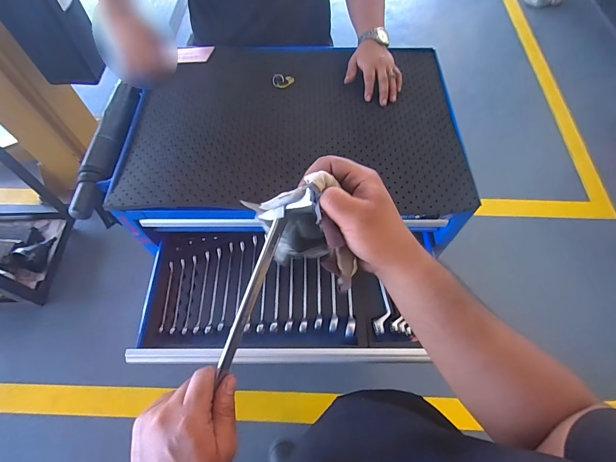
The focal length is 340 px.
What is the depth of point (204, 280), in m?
0.686
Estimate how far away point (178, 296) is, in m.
0.683
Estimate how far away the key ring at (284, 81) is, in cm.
75.3
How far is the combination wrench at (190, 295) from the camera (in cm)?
69.0
